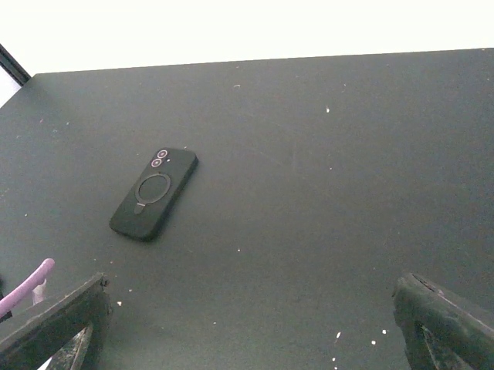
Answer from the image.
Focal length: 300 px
the phone near (140,217) less than 20 centimeters from the end effector fingertips
(yes/no) Answer: no
